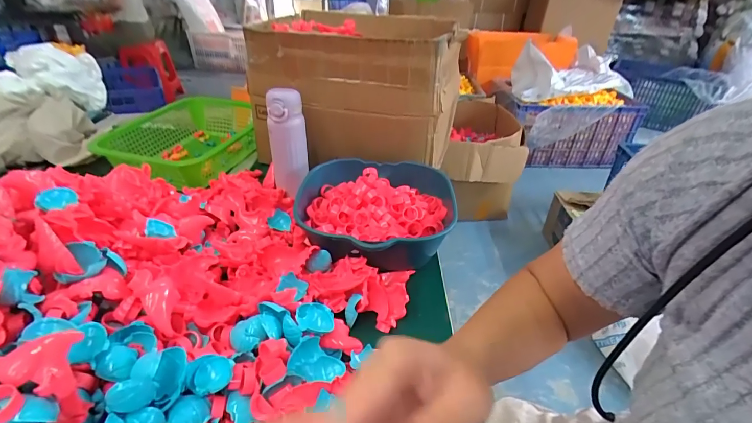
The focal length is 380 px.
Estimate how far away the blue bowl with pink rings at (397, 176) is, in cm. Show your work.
Edge pixels: (292, 214), (457, 214)
True size ≈ 27.9 cm
Size in the image = 457 - 292 = 165 px
Depth = focal length × true size / size in the image = 380 × 27.9 / 165 = 64.3 cm
